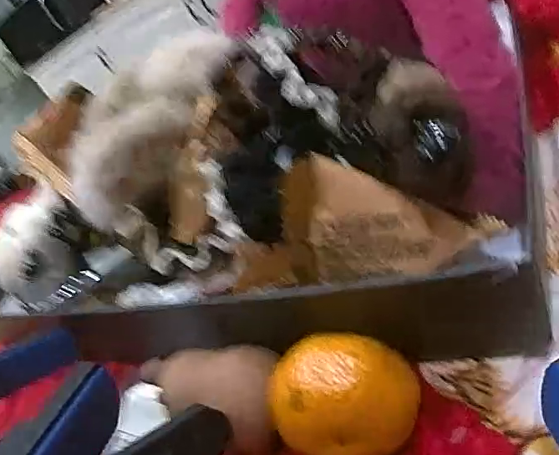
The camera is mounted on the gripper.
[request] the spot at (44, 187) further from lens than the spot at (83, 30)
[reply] no
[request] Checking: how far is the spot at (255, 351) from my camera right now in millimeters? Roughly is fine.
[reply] roughly 156 millimetres
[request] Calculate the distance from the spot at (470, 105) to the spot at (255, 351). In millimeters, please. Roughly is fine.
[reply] roughly 99 millimetres
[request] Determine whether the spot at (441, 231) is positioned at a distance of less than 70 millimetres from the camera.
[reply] no
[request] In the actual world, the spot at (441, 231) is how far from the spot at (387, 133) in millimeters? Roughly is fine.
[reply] roughly 31 millimetres
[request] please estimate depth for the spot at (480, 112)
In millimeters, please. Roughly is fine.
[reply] roughly 140 millimetres
